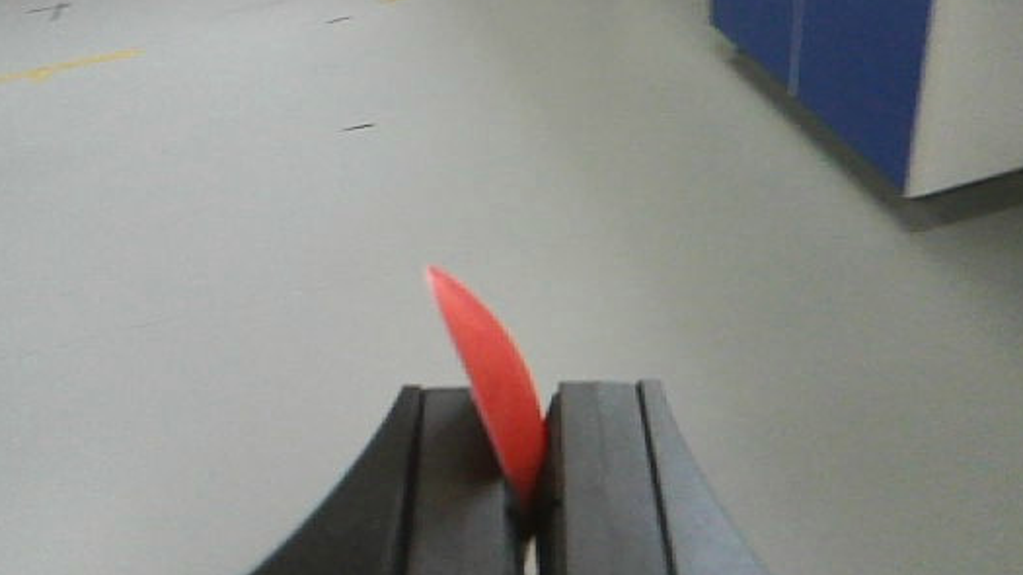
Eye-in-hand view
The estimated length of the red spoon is 2.3 centimeters.
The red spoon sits 10.5 centimeters from the camera.
